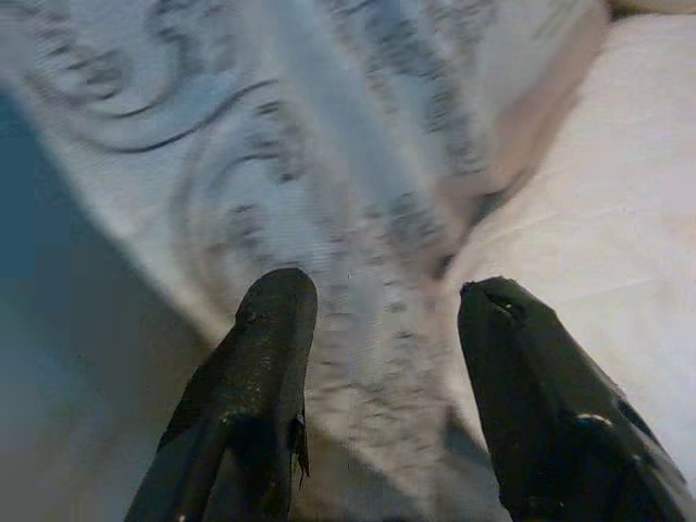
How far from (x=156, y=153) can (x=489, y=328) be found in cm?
15.2

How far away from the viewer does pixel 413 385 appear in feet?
0.891

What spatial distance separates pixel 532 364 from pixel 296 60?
22.2cm

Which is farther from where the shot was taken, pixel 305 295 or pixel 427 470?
pixel 427 470

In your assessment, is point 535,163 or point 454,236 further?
point 535,163

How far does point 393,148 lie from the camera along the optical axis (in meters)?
0.320

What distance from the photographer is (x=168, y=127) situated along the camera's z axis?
184 millimetres

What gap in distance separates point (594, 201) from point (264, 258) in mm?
421

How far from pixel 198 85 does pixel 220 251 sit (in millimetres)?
73

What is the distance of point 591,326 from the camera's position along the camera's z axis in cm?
36.9

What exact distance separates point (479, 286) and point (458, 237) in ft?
1.258

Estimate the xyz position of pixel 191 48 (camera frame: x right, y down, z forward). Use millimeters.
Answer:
(-67, -93, 192)

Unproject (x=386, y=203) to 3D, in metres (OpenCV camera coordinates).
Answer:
(0.027, -0.042, 0.314)

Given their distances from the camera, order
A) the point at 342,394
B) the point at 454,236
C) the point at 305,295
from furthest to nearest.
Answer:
the point at 454,236
the point at 342,394
the point at 305,295

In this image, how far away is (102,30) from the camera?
16.8cm

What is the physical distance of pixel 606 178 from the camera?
0.516m

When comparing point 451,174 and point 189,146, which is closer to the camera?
point 189,146

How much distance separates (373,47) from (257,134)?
13.5 cm

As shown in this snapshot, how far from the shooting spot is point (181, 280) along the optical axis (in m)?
0.183

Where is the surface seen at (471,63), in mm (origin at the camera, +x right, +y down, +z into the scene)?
(122, -197, 435)

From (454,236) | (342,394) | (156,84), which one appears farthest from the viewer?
(454,236)

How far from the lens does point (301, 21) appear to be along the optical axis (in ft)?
0.808

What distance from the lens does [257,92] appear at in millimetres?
218
